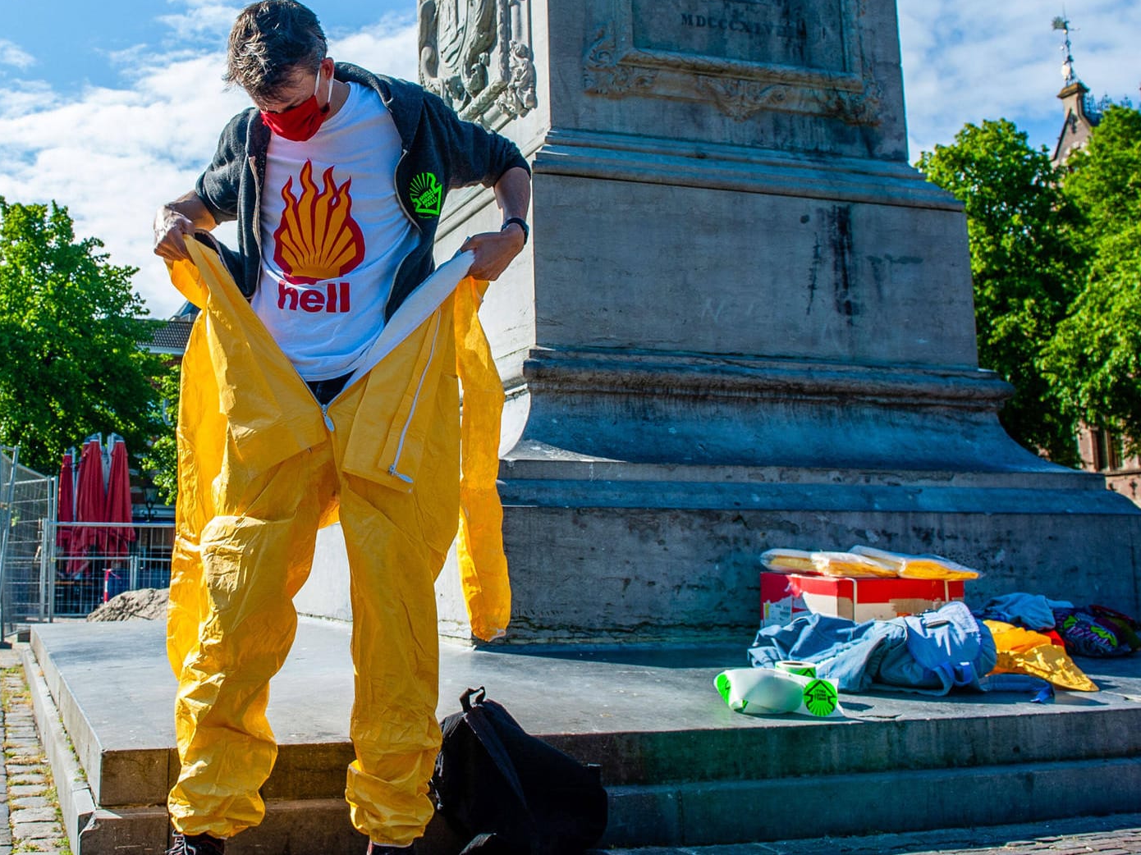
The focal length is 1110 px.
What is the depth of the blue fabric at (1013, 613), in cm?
468.8
